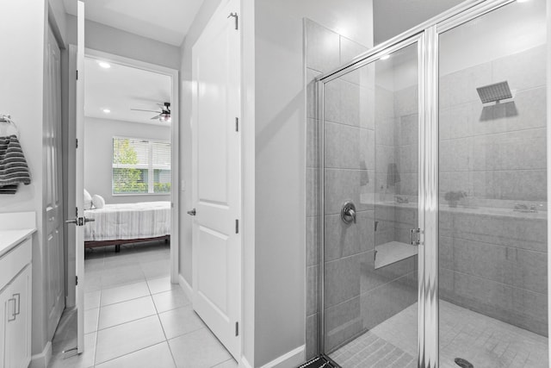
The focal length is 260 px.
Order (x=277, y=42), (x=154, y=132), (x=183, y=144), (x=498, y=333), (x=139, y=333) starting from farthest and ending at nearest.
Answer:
(x=154, y=132), (x=183, y=144), (x=139, y=333), (x=277, y=42), (x=498, y=333)

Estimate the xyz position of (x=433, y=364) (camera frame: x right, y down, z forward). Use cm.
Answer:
(70, 80, 113)

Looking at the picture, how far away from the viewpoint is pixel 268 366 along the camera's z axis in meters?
1.48

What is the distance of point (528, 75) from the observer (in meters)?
0.90

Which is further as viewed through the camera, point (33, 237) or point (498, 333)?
point (33, 237)

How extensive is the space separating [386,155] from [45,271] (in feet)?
7.18

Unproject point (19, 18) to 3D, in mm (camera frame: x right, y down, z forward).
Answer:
(-1542, -995, 1540)

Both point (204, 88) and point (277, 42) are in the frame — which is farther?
point (204, 88)

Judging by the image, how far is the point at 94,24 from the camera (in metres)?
2.52

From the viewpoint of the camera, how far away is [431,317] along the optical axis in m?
1.14

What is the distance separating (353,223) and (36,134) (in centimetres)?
202

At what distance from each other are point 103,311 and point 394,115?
2.83 meters

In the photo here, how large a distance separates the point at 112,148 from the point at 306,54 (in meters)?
6.50

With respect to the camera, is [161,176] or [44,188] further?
[161,176]

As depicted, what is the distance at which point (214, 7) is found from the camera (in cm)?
210

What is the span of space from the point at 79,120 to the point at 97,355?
62.1 inches

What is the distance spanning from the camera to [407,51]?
4.06 feet

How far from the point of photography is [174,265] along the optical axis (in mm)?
2980

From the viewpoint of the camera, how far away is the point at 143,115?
6.09m

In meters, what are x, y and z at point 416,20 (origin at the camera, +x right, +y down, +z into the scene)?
(1.38, -1.60, 2.50)

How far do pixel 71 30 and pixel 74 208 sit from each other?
5.50 feet

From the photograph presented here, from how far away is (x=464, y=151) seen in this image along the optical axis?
1.06 m

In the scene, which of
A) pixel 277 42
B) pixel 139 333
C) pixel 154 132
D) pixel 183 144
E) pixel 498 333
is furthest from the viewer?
pixel 154 132
